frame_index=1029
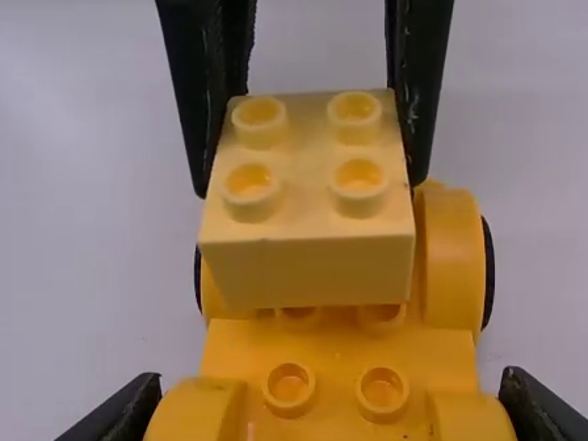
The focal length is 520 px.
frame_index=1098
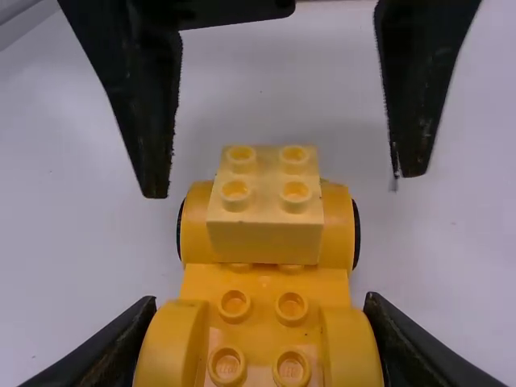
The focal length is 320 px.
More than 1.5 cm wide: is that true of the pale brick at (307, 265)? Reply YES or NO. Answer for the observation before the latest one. YES
